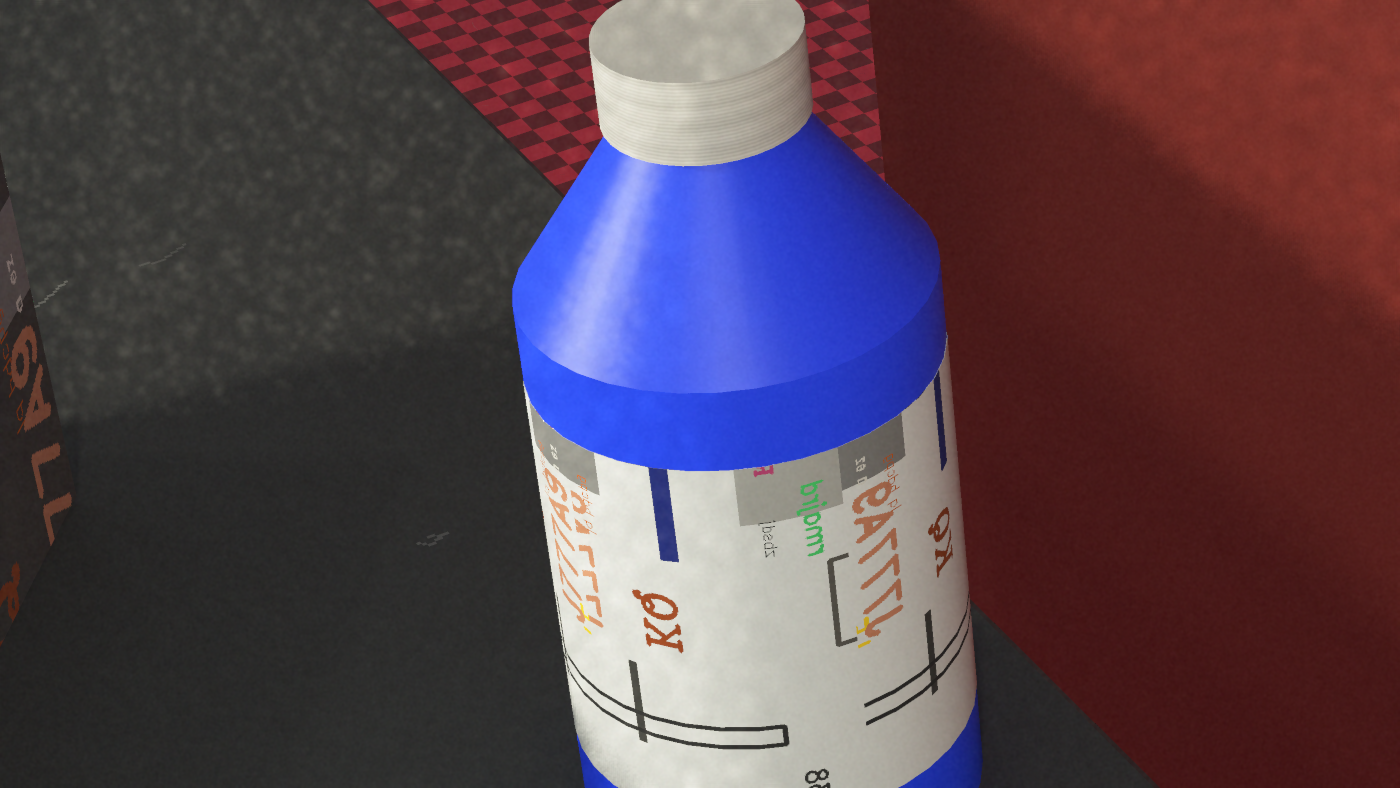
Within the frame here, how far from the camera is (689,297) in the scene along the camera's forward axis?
1.913 feet

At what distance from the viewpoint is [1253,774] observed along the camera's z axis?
104.0 cm

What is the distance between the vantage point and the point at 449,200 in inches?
32.10

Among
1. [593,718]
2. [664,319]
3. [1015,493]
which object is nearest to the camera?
[664,319]

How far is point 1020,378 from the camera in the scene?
109.1 cm

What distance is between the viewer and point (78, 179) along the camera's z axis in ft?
2.747

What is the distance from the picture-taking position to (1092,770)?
650 millimetres

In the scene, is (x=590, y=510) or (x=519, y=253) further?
(x=519, y=253)

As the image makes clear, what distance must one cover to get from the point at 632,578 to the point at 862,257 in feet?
0.189

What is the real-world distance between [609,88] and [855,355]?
0.164 ft

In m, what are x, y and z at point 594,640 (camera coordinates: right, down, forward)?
(-0.015, 0.036, 0.620)

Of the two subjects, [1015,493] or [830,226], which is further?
[1015,493]

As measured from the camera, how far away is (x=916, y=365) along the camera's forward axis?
59.7 centimetres

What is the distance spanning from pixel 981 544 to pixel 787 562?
0.558 metres

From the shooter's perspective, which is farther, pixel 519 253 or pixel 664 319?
pixel 519 253

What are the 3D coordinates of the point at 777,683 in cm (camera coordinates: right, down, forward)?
(1.1, 4.1, 61.0)

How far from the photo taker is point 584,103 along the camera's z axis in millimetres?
2774

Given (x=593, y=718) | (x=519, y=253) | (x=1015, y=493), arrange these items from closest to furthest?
(x=593, y=718)
(x=519, y=253)
(x=1015, y=493)

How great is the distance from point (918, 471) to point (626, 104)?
7.0 cm

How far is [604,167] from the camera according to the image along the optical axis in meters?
0.593

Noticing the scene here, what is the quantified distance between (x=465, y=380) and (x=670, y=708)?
0.516 ft

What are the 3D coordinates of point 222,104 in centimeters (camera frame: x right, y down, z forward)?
(-9.6, -5.8, 85.7)

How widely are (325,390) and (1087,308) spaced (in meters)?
0.321
